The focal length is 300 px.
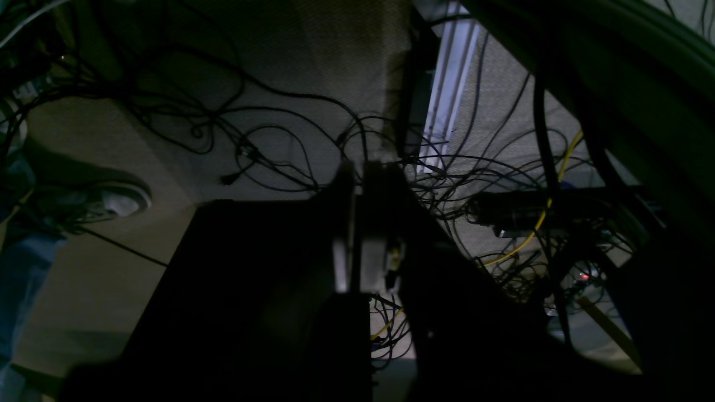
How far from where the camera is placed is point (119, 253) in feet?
3.076

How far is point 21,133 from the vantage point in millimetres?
686

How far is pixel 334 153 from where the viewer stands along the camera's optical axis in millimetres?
708

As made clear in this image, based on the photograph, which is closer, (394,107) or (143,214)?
(394,107)

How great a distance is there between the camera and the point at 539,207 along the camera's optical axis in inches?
31.35

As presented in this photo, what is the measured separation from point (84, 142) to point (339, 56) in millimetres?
646

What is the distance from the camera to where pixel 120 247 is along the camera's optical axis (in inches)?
36.55

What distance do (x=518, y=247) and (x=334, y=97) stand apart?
71.1 centimetres

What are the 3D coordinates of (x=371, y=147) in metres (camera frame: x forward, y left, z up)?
(0.697, -0.018, 0.129)

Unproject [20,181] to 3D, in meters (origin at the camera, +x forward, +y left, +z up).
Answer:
(0.723, 0.836, 0.056)

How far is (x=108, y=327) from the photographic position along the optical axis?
50.33 inches

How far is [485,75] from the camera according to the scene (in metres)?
0.592

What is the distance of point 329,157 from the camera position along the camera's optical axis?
28.17 inches

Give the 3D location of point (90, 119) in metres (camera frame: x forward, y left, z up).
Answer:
(0.665, 0.607, 0.189)

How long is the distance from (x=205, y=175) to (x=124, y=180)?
0.229 metres

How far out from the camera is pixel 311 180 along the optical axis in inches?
30.10

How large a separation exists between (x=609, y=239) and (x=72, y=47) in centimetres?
132.4

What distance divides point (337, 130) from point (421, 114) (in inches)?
7.20

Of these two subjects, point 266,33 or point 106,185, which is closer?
point 266,33

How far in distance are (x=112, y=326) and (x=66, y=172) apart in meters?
0.827
